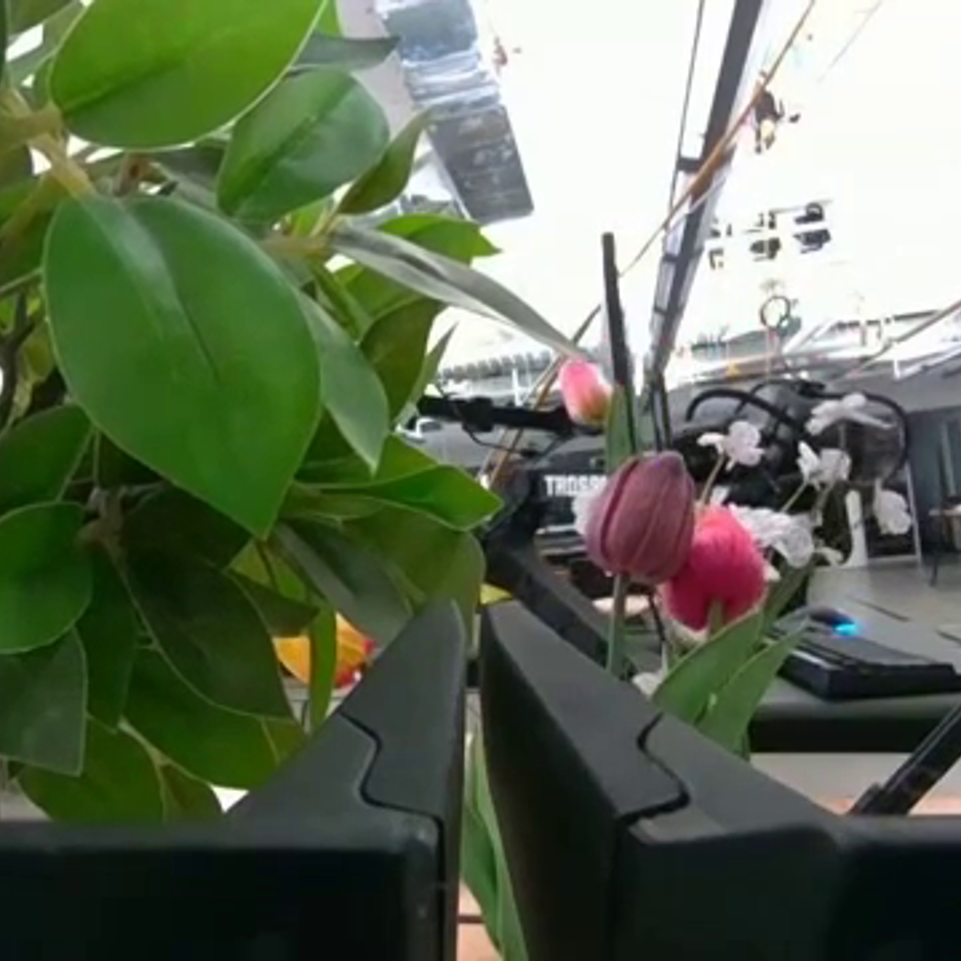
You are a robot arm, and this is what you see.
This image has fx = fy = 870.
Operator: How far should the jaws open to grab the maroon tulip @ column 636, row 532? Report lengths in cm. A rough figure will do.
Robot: 4 centimeters.
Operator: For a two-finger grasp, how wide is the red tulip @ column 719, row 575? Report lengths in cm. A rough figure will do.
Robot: 3 centimeters.
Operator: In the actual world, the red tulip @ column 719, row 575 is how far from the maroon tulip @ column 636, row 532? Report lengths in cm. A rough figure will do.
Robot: 4 centimeters.
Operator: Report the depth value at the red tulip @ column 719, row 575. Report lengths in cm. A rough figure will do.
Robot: 32 centimeters.
